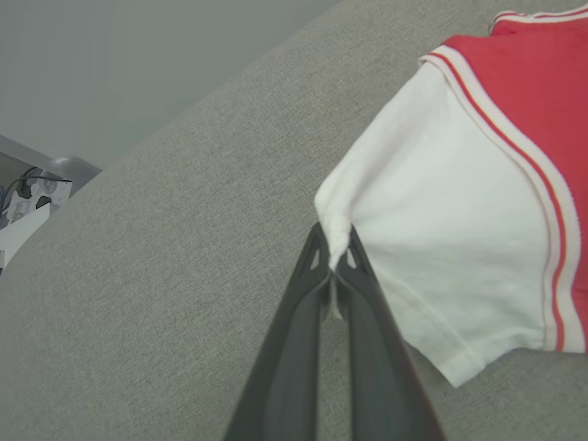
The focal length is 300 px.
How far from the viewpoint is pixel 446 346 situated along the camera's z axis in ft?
0.418

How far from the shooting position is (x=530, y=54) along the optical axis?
5.58 inches

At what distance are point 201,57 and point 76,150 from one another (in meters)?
0.256

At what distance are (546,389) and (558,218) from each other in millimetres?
82

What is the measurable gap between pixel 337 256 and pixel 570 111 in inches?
5.67

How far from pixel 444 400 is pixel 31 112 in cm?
57.4

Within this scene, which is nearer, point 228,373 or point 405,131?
point 405,131

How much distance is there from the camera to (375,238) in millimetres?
114

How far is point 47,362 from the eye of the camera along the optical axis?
238 mm

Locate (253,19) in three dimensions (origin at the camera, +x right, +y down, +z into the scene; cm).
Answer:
(-6.1, -30.7, 44.6)

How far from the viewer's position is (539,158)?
0.121m

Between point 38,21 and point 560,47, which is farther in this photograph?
point 38,21

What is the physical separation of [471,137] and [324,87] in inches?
5.09

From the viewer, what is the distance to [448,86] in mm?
132

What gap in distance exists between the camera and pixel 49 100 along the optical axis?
42.3 cm

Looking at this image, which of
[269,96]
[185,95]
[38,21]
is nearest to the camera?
[269,96]

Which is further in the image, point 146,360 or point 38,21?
point 38,21

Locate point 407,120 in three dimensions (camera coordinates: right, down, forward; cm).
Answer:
(4.9, -4.4, 12.5)

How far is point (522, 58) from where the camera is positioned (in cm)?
14.0

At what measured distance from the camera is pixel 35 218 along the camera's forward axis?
598mm

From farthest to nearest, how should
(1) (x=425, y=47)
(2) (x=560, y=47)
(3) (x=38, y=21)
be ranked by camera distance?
(3) (x=38, y=21)
(1) (x=425, y=47)
(2) (x=560, y=47)

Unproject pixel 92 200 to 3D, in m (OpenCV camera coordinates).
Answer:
(-0.182, -0.018, 0.283)

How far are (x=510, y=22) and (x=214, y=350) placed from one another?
0.270 meters
